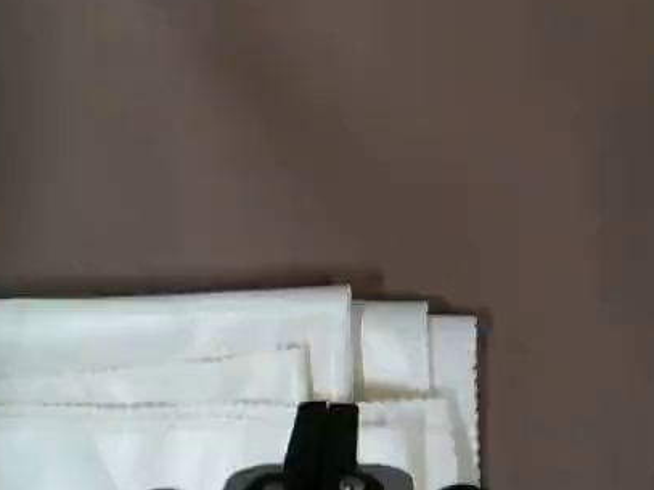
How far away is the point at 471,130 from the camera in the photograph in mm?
314

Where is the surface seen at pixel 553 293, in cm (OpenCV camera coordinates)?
(11.2, 2.4, 30.3)

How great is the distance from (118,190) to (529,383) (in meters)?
0.240

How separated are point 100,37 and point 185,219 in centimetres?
11.8

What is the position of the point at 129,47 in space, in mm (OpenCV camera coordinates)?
(-111, -112, 351)

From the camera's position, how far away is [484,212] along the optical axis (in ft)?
1.022

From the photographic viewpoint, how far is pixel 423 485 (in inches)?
11.96

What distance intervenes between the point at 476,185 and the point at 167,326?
0.579ft

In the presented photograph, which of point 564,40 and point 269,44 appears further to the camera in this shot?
point 269,44

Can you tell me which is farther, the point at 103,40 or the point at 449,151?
the point at 103,40

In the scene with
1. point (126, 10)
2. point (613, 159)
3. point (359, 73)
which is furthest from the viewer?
point (126, 10)

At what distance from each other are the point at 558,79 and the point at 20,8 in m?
0.310

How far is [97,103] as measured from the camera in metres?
0.353

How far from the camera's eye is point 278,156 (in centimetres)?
33.3

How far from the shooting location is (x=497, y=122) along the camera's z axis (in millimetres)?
312

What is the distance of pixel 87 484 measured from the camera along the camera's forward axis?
344 millimetres

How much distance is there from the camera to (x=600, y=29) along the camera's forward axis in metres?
0.303

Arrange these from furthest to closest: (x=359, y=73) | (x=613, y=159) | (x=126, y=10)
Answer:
1. (x=126, y=10)
2. (x=359, y=73)
3. (x=613, y=159)

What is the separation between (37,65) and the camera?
0.364m

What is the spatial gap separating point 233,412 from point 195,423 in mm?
22

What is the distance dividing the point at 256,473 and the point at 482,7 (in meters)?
0.273

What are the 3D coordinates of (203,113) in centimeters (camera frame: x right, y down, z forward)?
(-6.7, -7.2, 34.2)

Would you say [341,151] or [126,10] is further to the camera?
[126,10]
